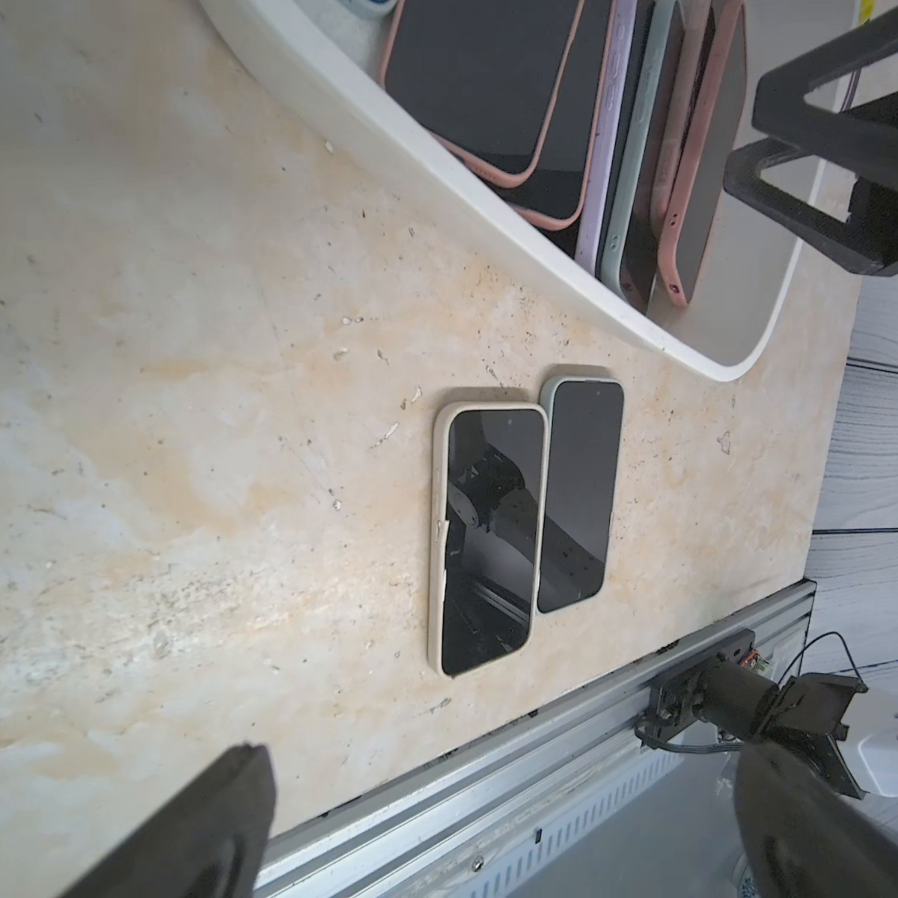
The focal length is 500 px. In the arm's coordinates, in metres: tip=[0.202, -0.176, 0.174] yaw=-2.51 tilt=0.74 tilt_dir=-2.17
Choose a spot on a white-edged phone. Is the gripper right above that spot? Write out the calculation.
White-edged phone: pixel (494, 438)
Spot straight below the gripper: (242, 531)
Gap right in the picture: about 0.129 m
Gap up in the picture: about 0.024 m
Picture right, in the arm's axes = (cos(yaw), sin(yaw)) = (cos(-2.51), sin(-2.51)) = (-0.807, -0.590)
Picture up, in the arm's axes = (-sin(yaw), cos(yaw)) = (0.590, -0.807)
Move = gap right * picture right + gap up * picture up = 0.129 * (-0.807, -0.590) + 0.024 * (0.590, -0.807) = (-0.090, -0.095) m
New position = tip + move = (0.202, -0.176) + (-0.090, -0.095) = (0.112, -0.271) m
Distance to move = sqrt((-0.090)^2 + (-0.095)^2) = 0.131 m
Lined up (within 0.02 m)? 0.131 >= 0.02, so no
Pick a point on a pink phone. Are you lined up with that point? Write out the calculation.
Pink phone: pixel (474, 60)
Spot straight below the gripper: (242, 531)
Gap right in the picture: about 0.108 m
Gap up in the picture: about 0.184 m
Picture right, in the arm's axes = (cos(yaw), sin(yaw)) = (cos(-2.51), sin(-2.51)) = (-0.807, -0.590)
Picture up, in the arm's axes = (-sin(yaw), cos(yaw)) = (0.590, -0.807)
Move = gap right * picture right + gap up * picture up = 0.108 * (-0.807, -0.590) + 0.184 * (0.590, -0.807) = (0.021, -0.212) m
New position = tip + move = (0.202, -0.176) + (0.021, -0.212) = (0.223, -0.388) m
Distance to move = sqrt(0.021^2 + (-0.212)^2) = 0.213 m
Lined up (within 0.02 m)? 0.213 >= 0.02, so no
